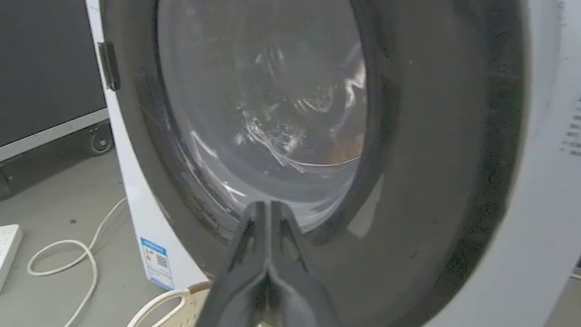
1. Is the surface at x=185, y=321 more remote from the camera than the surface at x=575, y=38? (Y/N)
Y
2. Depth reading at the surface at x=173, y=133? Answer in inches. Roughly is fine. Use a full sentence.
The z-distance from the camera to the surface at x=173, y=133 is 20 inches.
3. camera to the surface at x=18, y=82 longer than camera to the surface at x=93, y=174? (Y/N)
N
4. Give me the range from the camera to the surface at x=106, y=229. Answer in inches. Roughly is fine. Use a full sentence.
The surface at x=106, y=229 sits 37 inches from the camera.
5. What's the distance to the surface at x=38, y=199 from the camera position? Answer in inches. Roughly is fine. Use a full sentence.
From the lens, the surface at x=38, y=199 is about 42 inches away.
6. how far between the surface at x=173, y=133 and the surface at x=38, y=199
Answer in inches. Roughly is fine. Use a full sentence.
Taking depth into account, the surface at x=173, y=133 and the surface at x=38, y=199 are 33 inches apart.
